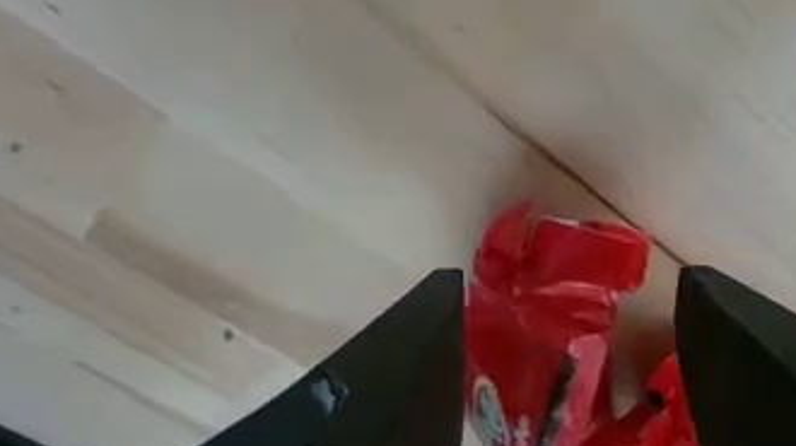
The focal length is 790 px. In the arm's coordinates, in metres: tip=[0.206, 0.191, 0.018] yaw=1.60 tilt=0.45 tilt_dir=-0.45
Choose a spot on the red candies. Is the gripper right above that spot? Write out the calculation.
Red candies: pixel (558, 348)
Where the gripper would land: (595, 289)
Gap right in the image ≈ -0.004 m
Gap up in the image ≈ -0.007 m
Image right, in the arm's axes = (cos(yaw), sin(yaw)) = (cos(1.60), sin(1.60)) = (-0.029, 1.000)
Image up, in the arm's axes = (-sin(yaw), cos(yaw)) = (-1.000, -0.029)
Move = gap right × image right + gap up × image up = -0.004 × (-0.029, 1.000) + (-0.007) × (-1.000, -0.029) = (0.007, -0.004) m
Target = tip + move = (0.206, 0.191) + (0.007, -0.004) = (0.213, 0.187) m
Length of the move = √(0.007² + (-0.004)²) = 0.008 m
Lined up (within 0.02 m)? 0.008 < 0.02, so yes
